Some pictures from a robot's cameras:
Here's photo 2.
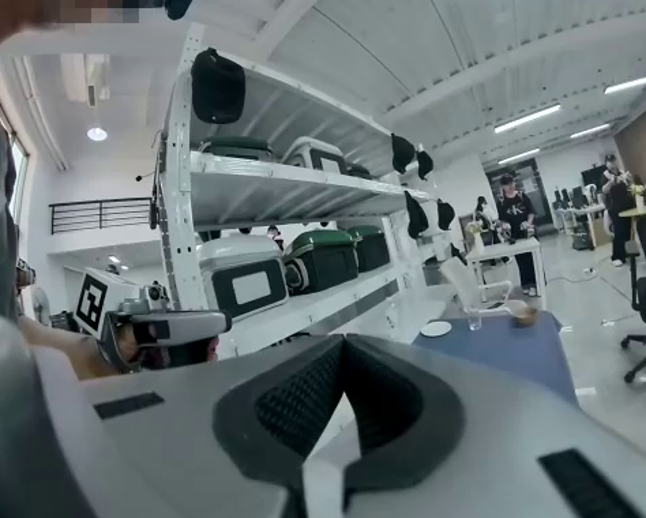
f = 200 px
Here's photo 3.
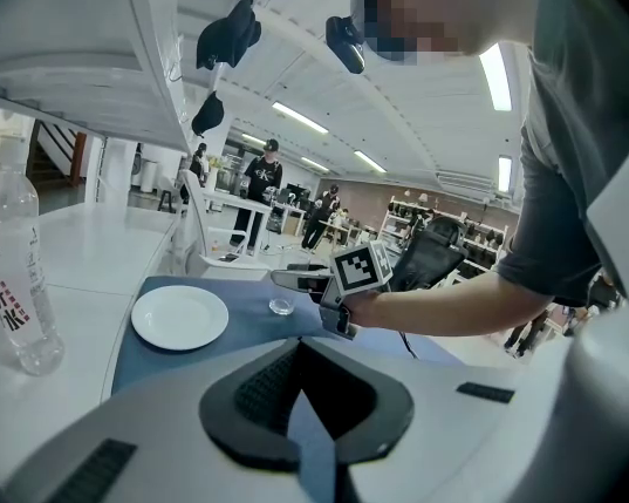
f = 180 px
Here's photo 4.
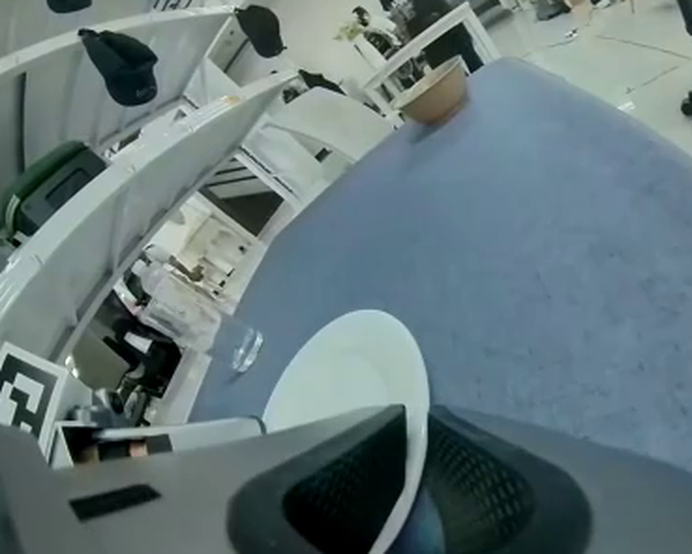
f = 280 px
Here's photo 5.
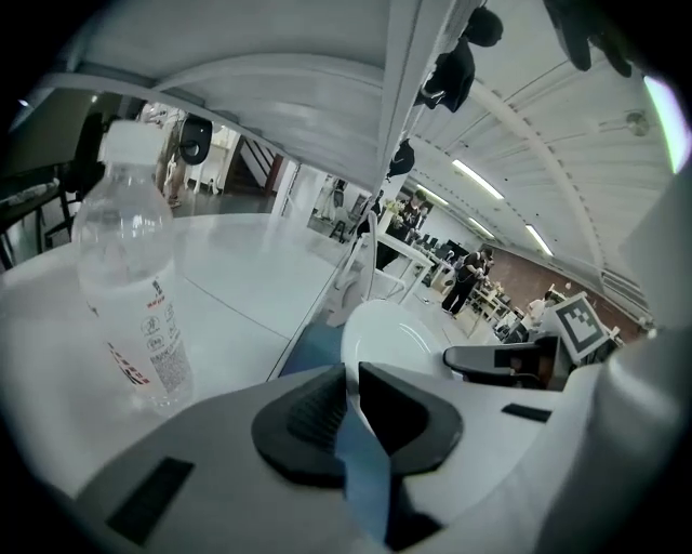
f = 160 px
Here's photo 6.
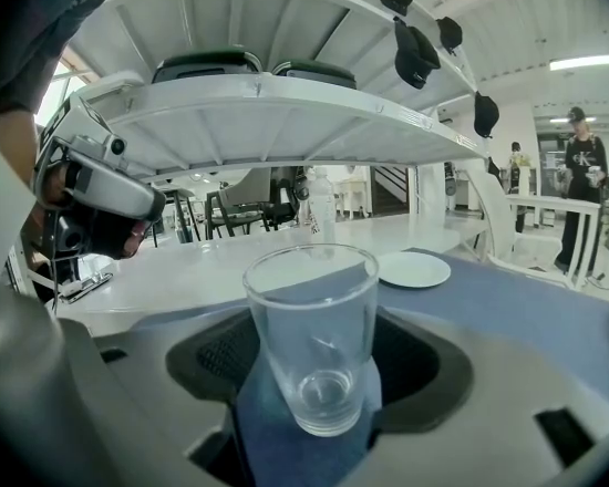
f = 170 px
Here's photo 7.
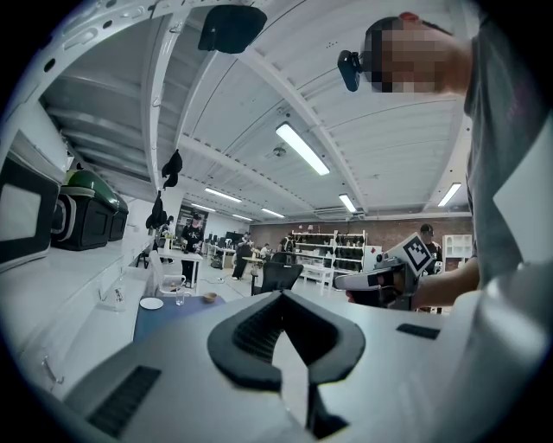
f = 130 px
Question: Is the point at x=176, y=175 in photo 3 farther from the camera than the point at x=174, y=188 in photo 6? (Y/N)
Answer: Y

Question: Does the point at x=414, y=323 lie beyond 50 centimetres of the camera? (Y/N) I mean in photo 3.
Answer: N

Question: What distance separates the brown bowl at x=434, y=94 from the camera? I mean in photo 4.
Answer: Roughly 29.5 centimetres

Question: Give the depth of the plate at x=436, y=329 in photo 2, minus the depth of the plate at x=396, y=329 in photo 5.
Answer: 78.3 centimetres

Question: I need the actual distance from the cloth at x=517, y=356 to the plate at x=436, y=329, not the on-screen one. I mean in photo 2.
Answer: Roughly 44.5 centimetres

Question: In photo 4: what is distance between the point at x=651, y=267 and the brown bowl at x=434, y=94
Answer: Roughly 31.9 centimetres

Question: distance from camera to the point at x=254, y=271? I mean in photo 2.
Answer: Roughly 65.7 centimetres

